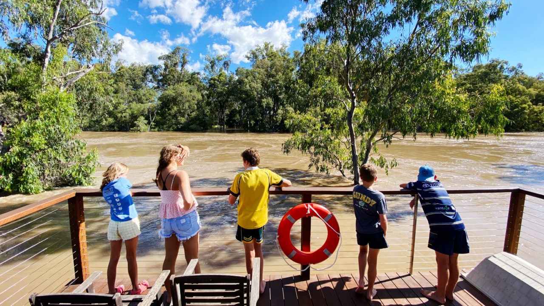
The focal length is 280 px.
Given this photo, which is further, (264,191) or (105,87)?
(105,87)

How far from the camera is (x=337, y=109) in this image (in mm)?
8398

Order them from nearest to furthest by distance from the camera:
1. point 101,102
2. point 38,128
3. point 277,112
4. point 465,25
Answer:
point 465,25, point 38,128, point 101,102, point 277,112

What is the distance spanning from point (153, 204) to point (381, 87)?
7113 millimetres

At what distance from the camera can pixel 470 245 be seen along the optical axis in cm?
503

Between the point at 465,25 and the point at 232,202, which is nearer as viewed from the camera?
the point at 232,202

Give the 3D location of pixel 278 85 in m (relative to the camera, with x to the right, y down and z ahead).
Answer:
(0.80, -8.78, 36.12)

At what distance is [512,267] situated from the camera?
2.17 meters

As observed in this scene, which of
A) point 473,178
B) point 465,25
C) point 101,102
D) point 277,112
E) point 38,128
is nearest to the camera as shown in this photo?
point 465,25

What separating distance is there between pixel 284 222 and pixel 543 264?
4.93m

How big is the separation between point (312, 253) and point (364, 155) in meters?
6.47

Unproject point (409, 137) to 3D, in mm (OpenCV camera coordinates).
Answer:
(16225, -1875, 32594)

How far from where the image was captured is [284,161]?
1584cm

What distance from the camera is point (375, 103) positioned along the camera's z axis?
6.57m

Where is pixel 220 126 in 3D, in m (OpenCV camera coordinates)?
(-8.39, -4.42, 45.41)

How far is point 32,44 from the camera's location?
1333cm

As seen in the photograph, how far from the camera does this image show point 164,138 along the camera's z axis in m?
29.7

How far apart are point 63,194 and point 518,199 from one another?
389cm

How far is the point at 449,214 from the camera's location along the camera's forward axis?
81.9 inches

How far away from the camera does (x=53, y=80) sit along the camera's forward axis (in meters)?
10.3

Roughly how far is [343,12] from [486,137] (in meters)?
34.8

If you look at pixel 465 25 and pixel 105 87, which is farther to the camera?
pixel 105 87

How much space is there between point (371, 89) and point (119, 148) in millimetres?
20155
